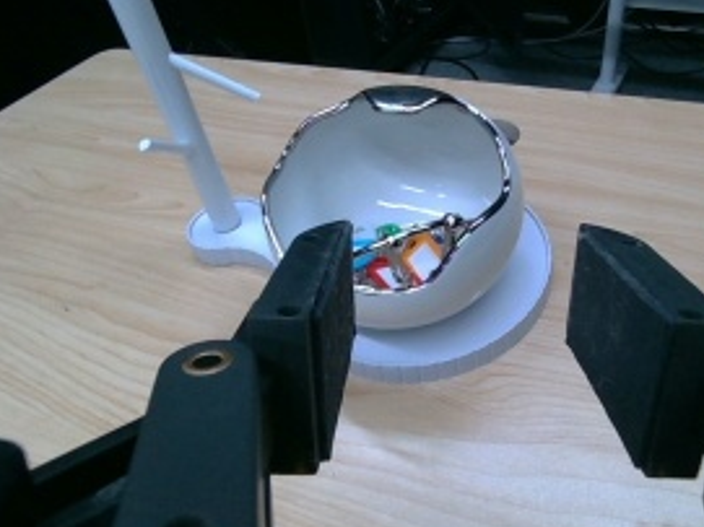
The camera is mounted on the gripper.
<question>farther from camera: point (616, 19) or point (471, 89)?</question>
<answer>point (616, 19)</answer>
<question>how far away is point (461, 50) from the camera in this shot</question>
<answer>1921 mm</answer>
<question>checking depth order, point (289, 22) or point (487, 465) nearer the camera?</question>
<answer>point (487, 465)</answer>
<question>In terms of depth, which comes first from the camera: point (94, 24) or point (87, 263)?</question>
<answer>point (87, 263)</answer>
